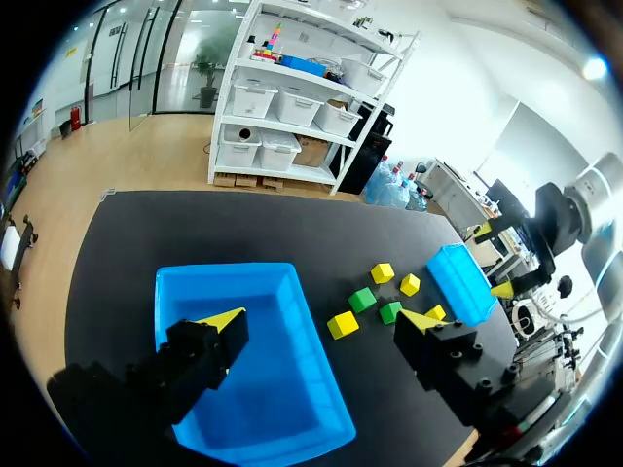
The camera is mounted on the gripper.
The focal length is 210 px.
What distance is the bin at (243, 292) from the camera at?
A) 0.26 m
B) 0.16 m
A)
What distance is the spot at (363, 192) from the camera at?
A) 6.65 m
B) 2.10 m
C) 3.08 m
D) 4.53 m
B)
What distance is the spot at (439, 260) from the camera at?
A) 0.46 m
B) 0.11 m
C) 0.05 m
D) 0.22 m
A)
